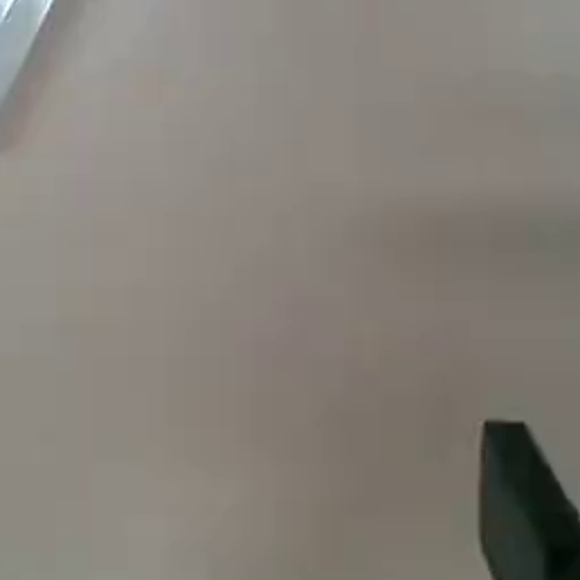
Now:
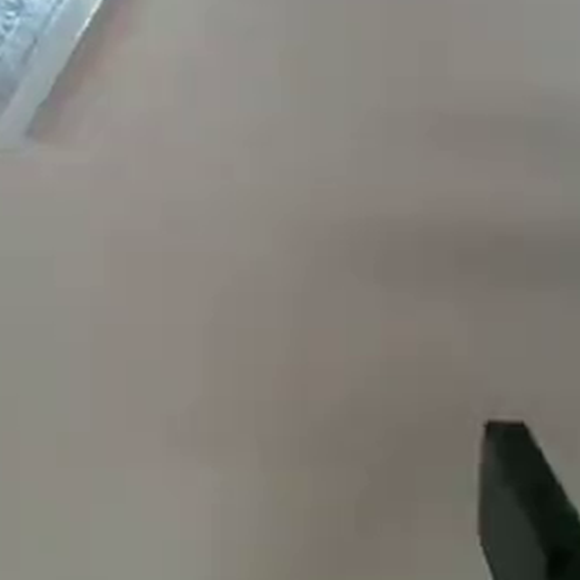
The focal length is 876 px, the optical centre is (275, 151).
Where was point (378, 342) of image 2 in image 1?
[344, 341]
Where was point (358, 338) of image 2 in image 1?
[323, 338]
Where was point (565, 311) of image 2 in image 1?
[531, 300]
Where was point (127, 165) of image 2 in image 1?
[78, 174]
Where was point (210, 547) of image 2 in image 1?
[185, 556]
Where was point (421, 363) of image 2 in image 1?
[388, 359]
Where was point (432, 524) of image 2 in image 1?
[409, 522]
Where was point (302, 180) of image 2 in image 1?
[257, 181]
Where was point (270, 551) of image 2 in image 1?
[247, 558]
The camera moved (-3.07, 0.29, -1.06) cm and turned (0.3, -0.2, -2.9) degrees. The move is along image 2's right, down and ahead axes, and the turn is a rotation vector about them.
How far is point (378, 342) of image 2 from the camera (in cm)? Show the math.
In image 1: (344, 341)
Lens distortion: small
With the camera's turn undone = (344, 341) rotated by (-0.3, 0.2, 2.9) degrees = (337, 349)
Parallax in x = 337 - 378 = -41 px
Pixels from centre = 337 - 275 = 62 px
Depth = (focal length × move right - pixels from centre × move ahead) / parallax = (876 × (-3.07) - 62 × (-1.06)) / (-41) = (-2689.32 - (-65.72)) / (-41) = -2623.6 / (-41) = 64.0 cm
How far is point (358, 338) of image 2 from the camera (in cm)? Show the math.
In image 1: (323, 338)
Lens distortion: small
With the camera's turn undone = (323, 338) rotated by (-0.3, 0.2, 2.9) degrees = (316, 345)
Parallax in x = 316 - 358 = -42 px
Pixels from centre = 316 - 275 = 41 px
Depth = (focal length × move right - pixels from centre × move ahead) / parallax = (876 × (-3.07) - 41 × (-1.06)) / (-42) = (-2689.32 - (-43.46)) / (-42) = -2645.86 / (-42) = 63.0 cm
